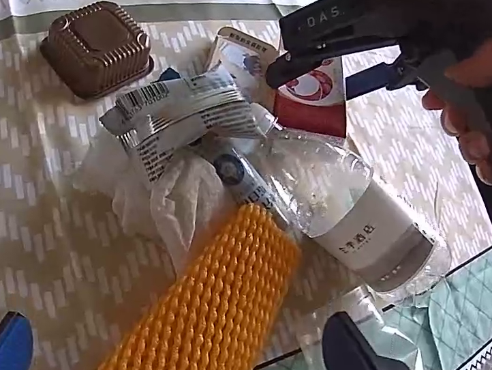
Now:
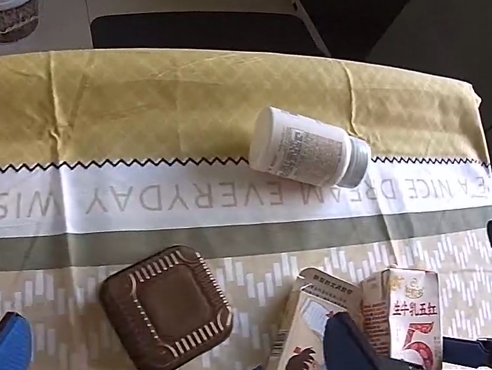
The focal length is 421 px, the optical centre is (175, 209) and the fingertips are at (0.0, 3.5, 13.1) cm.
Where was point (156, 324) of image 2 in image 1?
[86, 43]
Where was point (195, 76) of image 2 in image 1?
out of view
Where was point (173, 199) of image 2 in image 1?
out of view
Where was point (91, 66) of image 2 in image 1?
out of view
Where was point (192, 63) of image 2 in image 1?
out of view
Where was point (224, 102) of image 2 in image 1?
out of view
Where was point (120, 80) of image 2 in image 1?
out of view
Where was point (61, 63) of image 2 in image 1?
out of view
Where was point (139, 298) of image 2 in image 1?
[72, 29]
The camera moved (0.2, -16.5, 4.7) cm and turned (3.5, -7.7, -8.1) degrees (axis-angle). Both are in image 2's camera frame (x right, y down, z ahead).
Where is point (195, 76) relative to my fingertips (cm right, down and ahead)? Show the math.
Match in image 1: out of view, so can't triangulate
Depth ≈ 30.5 cm
Right of the camera ≈ 1.5 cm
Down from the camera ≈ -10.0 cm
From the fingertips = (right, down, depth) − fingertips = (1.5, -10.0, 30.5) − (0.0, 3.5, 13.1) = (1.5, -13.5, 17.4) cm
Between the fingers? no
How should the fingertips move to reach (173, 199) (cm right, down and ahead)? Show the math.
Match in image 1: out of view, so can't triangulate
Depth ≈ 29.1 cm
Right of the camera = (x − centre x) × depth / focal length = (173 − 175) × 29.1 / 421 = -0.1 cm
Down from the camera = (y − centre y) × depth / focal length = (199 − 209) × 29.1 / 421 = -0.7 cm
From the fingertips = (right, down, depth) − fingertips = (-0.1, -0.7, 29.1) − (0.0, 3.5, 13.1) = (-0.1, -4.2, 16.0) cm
Between the fingers? no
